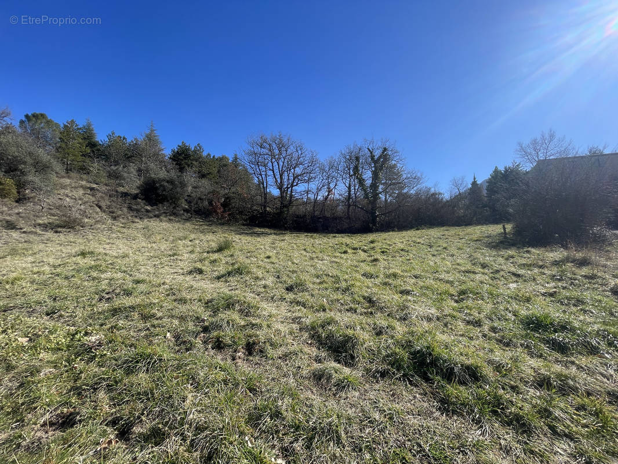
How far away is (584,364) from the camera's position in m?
2.51

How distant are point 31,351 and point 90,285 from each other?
241cm

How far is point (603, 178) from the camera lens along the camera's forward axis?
991 centimetres

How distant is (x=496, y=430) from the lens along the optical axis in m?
1.79

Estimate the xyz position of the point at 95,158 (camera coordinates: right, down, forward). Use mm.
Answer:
(-25088, -8636, 23484)

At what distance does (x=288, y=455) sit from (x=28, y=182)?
20893 millimetres

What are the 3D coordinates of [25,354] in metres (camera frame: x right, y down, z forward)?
(-3.41, 1.48, 2.40)

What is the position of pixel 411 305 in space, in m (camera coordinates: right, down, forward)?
(2.06, 1.48, 4.00)

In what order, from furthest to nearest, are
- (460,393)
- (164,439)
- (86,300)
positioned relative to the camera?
(86,300) > (460,393) > (164,439)

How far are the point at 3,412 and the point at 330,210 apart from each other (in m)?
21.9

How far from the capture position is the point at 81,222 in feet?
37.8

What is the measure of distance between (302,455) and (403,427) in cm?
93

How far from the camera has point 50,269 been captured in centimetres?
520

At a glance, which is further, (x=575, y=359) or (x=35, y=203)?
(x=35, y=203)

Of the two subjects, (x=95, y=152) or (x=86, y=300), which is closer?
(x=86, y=300)

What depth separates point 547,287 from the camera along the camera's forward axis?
480cm

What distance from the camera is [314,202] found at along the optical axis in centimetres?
2264

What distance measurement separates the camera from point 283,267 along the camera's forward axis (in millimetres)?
6523

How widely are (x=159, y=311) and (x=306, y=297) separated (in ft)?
9.08

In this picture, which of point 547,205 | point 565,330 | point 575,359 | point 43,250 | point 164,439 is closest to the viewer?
point 164,439

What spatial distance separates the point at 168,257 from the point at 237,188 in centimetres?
1674

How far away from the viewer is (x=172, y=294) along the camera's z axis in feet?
13.9
